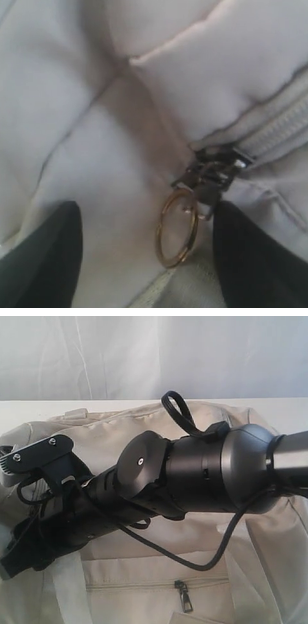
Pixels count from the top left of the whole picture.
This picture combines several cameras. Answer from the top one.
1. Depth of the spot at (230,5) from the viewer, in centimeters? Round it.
8 centimeters
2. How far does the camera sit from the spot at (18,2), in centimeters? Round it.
9 centimeters
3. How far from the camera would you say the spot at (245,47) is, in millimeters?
86 millimeters
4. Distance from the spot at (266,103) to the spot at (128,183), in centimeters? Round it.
5 centimeters
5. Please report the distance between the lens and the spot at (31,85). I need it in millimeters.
101 millimeters
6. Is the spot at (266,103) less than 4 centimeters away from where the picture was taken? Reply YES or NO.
NO
